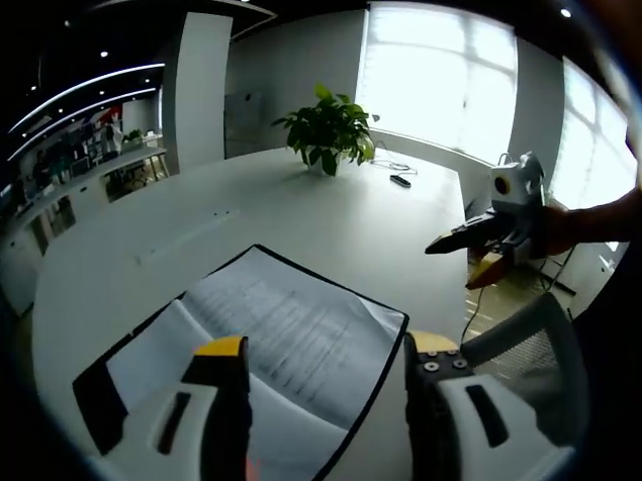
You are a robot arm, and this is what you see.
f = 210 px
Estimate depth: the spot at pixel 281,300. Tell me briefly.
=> Relative to the camera, the spot at pixel 281,300 sits at a depth of 0.299 m.
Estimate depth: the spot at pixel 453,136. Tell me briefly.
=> Relative to the camera, the spot at pixel 453,136 sits at a depth of 1.749 m.
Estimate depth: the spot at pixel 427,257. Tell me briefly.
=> Relative to the camera, the spot at pixel 427,257 sits at a depth of 0.430 m.
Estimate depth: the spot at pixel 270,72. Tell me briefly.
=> Relative to the camera, the spot at pixel 270,72 sits at a depth of 2.343 m.
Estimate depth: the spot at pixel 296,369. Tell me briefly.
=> Relative to the camera, the spot at pixel 296,369 sits at a depth of 0.212 m.
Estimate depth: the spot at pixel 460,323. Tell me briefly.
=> Relative to the camera, the spot at pixel 460,323 sits at a depth of 0.280 m.
